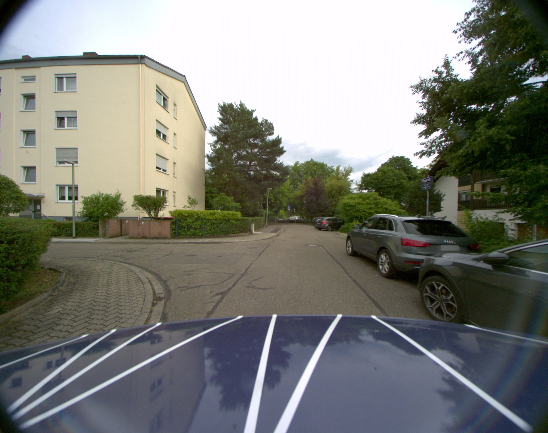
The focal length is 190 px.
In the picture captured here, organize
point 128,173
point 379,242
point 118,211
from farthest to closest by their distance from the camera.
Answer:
point 128,173
point 118,211
point 379,242

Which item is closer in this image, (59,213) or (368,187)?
(59,213)

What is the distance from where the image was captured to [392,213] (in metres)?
18.5

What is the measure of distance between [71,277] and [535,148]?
15.8 m

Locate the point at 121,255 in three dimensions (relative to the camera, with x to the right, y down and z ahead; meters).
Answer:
(-6.12, 1.48, 7.67)

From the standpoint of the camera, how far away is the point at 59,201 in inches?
579

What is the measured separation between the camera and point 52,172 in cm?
1454

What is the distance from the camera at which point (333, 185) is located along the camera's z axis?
118 feet

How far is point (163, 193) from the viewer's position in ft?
56.8

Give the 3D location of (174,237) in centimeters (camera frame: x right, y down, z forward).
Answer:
(-599, 113, 1142)

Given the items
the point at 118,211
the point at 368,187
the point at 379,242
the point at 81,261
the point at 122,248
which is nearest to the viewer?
the point at 379,242

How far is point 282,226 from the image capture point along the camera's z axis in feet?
91.7

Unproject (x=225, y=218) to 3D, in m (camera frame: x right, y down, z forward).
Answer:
(-3.24, -0.01, 12.66)

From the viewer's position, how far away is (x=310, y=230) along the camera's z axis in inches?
853

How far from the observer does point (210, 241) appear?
442 inches

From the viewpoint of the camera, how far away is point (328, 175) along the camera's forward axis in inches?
2036

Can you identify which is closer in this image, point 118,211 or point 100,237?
point 100,237

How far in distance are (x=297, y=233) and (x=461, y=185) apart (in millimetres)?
20146

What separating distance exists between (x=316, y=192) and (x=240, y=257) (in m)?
29.2

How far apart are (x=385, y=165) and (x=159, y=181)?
146 feet

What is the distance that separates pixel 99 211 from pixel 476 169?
1750 centimetres

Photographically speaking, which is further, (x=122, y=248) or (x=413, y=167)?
(x=413, y=167)

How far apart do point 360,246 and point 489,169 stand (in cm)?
389
